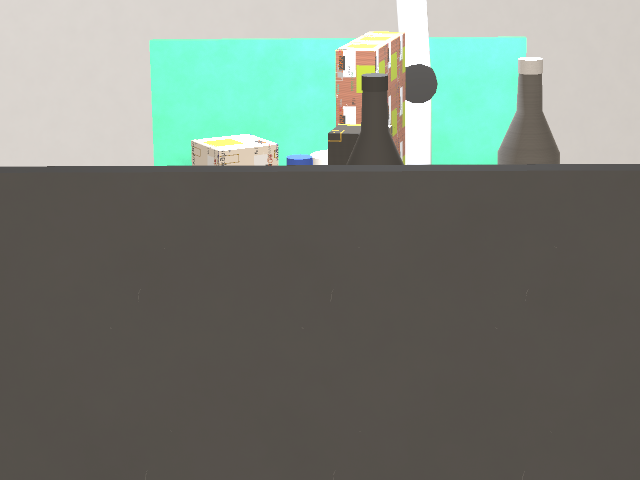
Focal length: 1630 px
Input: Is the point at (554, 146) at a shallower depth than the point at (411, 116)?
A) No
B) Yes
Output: B
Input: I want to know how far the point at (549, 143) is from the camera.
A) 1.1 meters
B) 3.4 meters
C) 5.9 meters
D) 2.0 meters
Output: D
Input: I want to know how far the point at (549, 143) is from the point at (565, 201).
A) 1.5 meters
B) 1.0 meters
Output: B
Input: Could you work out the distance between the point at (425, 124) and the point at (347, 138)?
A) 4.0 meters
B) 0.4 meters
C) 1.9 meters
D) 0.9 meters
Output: B
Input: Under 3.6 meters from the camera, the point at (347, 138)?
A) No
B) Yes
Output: B
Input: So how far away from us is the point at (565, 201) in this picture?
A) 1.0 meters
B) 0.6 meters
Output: A
